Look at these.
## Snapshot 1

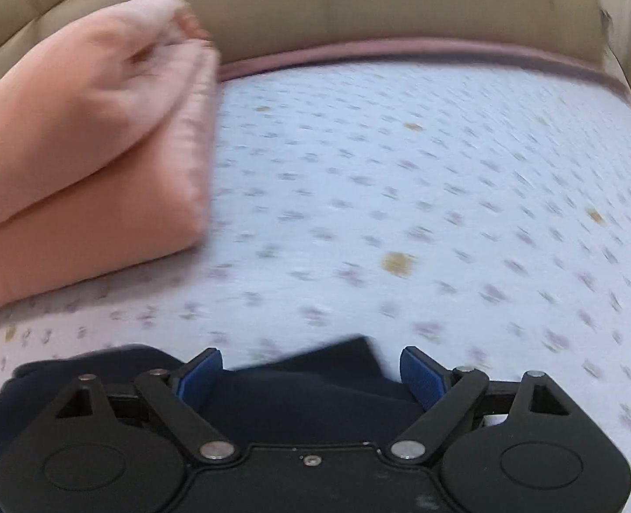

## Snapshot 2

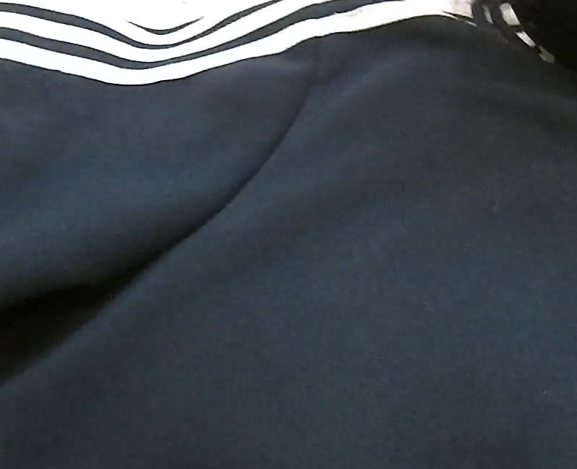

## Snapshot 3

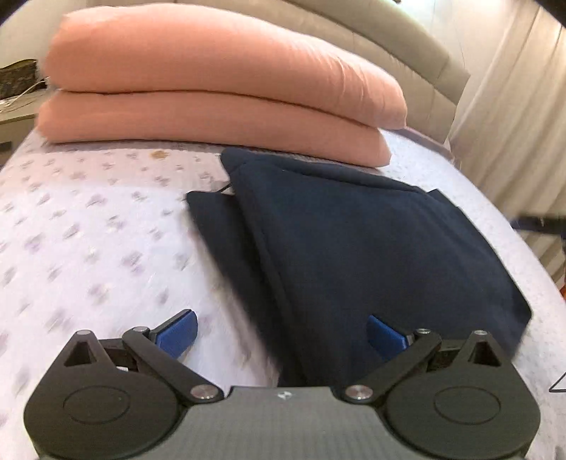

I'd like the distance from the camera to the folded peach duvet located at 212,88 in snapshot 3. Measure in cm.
29.7 centimeters
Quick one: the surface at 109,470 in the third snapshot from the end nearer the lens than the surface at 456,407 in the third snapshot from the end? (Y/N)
Y
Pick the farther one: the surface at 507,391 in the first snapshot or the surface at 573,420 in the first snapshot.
The surface at 507,391 in the first snapshot
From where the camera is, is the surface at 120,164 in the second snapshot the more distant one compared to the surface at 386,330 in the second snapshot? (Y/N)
Y
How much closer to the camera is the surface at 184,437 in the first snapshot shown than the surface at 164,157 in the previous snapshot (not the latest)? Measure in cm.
15.9 centimeters
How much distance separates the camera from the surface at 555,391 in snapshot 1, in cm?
6.5 centimeters
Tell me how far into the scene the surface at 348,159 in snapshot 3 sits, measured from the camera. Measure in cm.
45.2 centimeters
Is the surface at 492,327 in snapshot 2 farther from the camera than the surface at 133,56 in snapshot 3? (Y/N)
N
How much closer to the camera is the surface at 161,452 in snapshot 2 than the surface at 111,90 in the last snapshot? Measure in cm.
8.4 centimeters
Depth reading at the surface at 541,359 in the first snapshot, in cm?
16.0 centimeters
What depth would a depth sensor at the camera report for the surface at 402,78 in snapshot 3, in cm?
93.9 centimeters
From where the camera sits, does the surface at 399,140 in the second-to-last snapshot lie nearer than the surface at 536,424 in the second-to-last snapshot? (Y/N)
N
